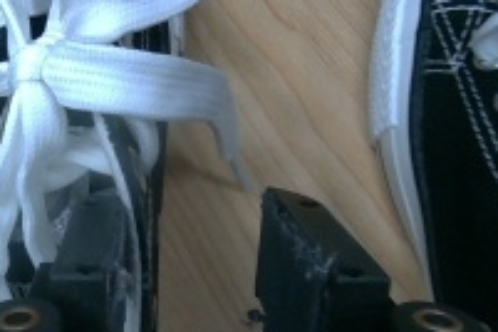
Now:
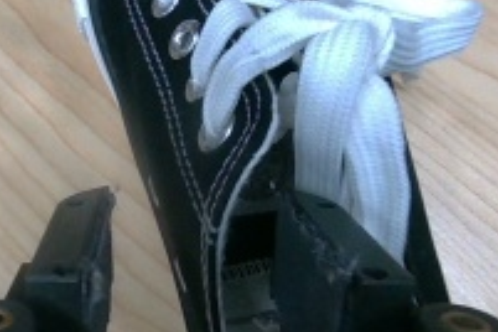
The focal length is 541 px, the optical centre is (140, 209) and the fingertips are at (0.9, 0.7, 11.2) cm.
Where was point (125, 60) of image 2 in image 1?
[462, 190]
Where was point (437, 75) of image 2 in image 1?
out of view
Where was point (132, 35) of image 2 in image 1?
[486, 171]
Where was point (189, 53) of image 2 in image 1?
out of view
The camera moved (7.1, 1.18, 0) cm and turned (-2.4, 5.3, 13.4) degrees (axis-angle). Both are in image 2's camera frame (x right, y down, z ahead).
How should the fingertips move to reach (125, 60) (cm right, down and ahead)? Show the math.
In image 1: (462, 190)
Lens distortion: small
With the camera's turn undone = (462, 190) rotated by (2.4, -5.3, -13.4) degrees = (384, 104)
Disparity in x = 384 - 125 = 259 px
Pixels from centre = 384 - 140 = 244 px
Depth = (focal length * move right - pixels from centre * move ahead) / disparity = (541 * 7.1 - 244 * 0) / 259 = (3841.1 - 0) / 259 = 3841.1 / 259 = 14.8 cm
Right of the camera = (x - centre x) * depth / focal length = (125 - 140) * 14.8 / 541 = -0.4 cm
Down from the camera = (y - centre y) * depth / focal length = (60 - 209) * 14.8 / 541 = -4.1 cm
From the fingertips = (right, down, depth) - fingertips = (-0.4, -4.1, 14.8) - (0.9, 0.7, 11.2) = (-1.3, -4.8, 3.6) cm
Is that point where the fingertips would close? no
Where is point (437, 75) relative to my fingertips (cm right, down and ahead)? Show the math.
In image 1: out of view, so can't triangulate
Depth by eye: about 19.8 cm
Right of the camera: about 11.0 cm
Down from the camera: about -5.0 cm
From the fingertips = (right, down, depth) - fingertips = (11.0, -5.0, 19.8) - (0.9, 0.7, 11.2) = (10.1, -5.7, 8.6) cm
Is that point where the fingertips would close? no
